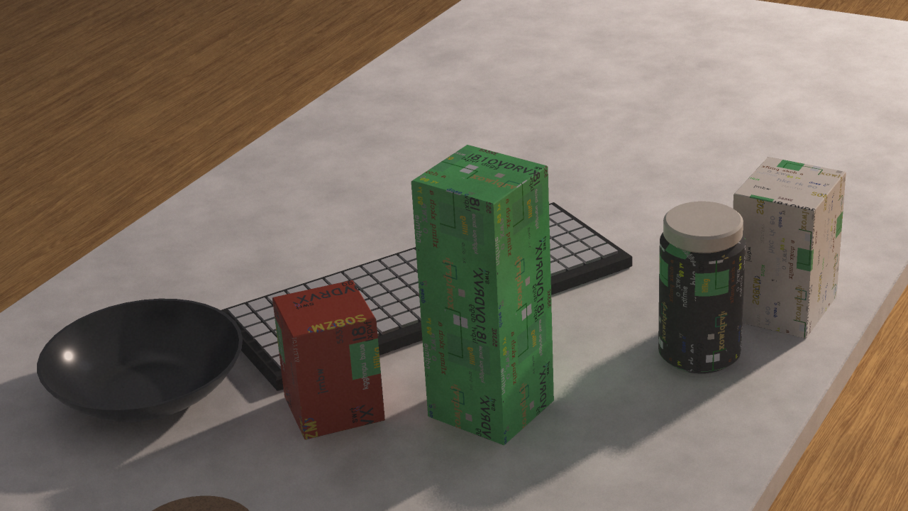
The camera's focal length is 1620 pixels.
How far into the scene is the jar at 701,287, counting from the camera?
Roughly 1.28 m from the viewpoint.
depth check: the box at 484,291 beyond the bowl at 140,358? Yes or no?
no
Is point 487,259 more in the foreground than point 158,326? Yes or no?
yes
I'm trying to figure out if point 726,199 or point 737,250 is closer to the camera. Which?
Point 737,250 is closer to the camera.
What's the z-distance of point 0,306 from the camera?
Around 2.73 m.
